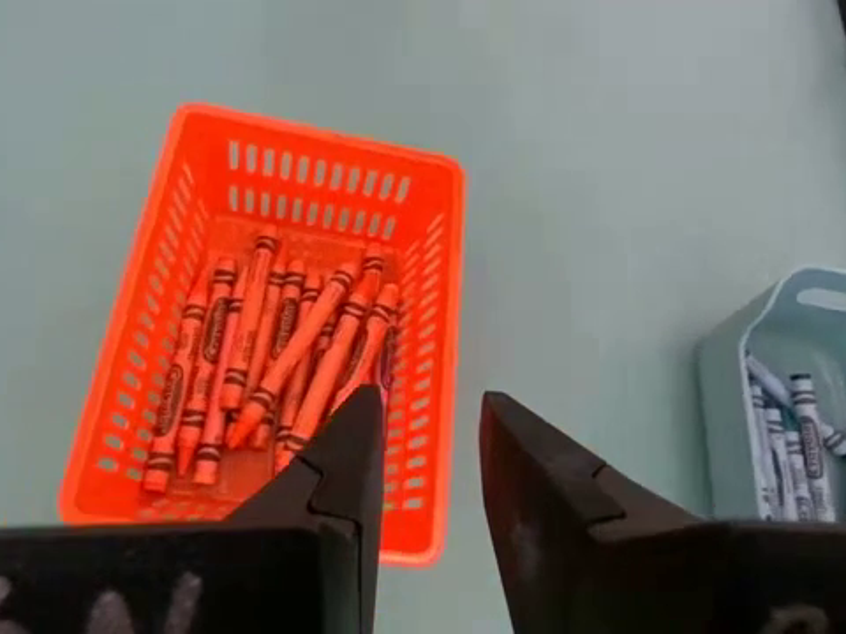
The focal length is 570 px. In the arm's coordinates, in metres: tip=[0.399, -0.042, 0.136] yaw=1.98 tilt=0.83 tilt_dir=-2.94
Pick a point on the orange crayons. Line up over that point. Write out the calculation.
Orange crayons: at (284, 361)
Where the gripper would land: (337, 509)
Gap right in the picture ~ -0.026 m
Gap up in the picture ~ 0.054 m
Picture right, in the arm's axes = (cos(yaw), sin(yaw)) = (cos(1.98), sin(1.98)) = (-0.398, 0.917)
Picture up, in the arm's axes = (-sin(yaw), cos(yaw)) = (-0.917, -0.398)
Move = gap right * picture right + gap up * picture up = -0.026 * (-0.398, 0.917) + 0.054 * (-0.917, -0.398) = (-0.039, -0.045) m
Target = tip + move = (0.399, -0.042) + (-0.039, -0.045) = (0.360, -0.087) m
Distance to move = sqrt((-0.039)**2 + (-0.045)**2) = 0.060 m
Lined up before the move (within 0.02 m)? 0.060 >= 0.02, so no
